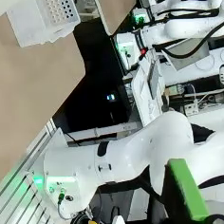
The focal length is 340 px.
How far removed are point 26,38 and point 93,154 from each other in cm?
36.0

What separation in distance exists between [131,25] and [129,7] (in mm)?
133

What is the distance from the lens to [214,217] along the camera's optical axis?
109 mm

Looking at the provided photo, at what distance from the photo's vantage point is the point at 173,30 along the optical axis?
6.083ft

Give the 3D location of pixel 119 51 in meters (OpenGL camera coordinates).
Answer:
(0.042, 0.335, -1.899)

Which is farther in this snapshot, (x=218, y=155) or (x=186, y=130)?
(x=186, y=130)

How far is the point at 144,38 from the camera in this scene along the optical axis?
6.159 feet

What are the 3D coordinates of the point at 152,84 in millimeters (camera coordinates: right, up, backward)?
(282, 184, -2371)

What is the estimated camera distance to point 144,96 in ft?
6.942

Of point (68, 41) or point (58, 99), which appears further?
point (68, 41)

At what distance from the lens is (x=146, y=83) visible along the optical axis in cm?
221.2

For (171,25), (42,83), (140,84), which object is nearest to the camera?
(42,83)

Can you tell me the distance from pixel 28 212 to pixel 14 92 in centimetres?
35.1

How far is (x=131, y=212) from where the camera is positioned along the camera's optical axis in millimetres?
3767

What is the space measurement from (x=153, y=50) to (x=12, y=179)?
6.250 feet

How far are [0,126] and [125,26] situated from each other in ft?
6.034

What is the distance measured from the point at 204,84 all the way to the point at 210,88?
0.115 meters

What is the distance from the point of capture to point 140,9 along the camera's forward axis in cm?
265.5

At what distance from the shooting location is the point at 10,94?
607mm

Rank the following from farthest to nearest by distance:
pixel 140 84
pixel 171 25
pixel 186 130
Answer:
pixel 140 84, pixel 171 25, pixel 186 130

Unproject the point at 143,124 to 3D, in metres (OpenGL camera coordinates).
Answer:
(0.187, -0.076, -2.004)

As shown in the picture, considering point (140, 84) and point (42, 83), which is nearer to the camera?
point (42, 83)

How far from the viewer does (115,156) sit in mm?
859
